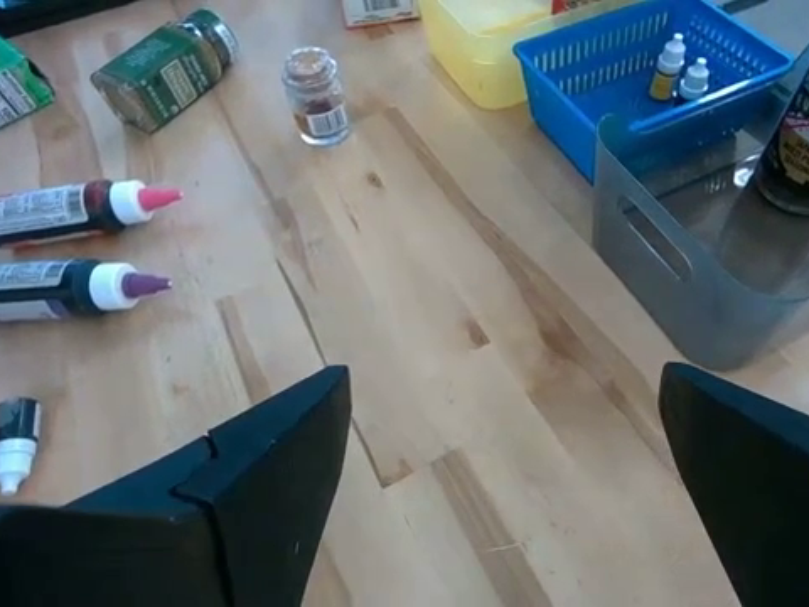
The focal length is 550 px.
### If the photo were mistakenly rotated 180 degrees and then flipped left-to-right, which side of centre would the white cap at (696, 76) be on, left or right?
Right.

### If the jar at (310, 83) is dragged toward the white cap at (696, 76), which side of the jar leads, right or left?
Right.

